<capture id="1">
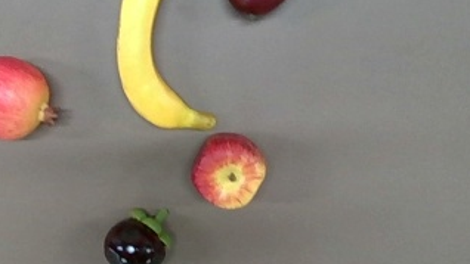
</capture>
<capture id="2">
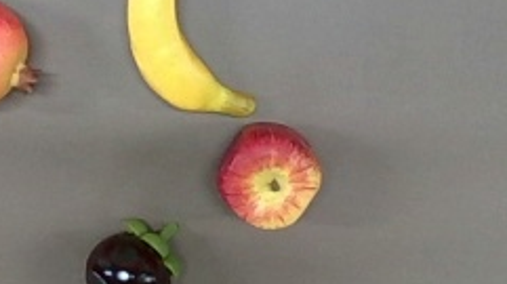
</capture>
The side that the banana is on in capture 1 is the left.
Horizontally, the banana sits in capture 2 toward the left.
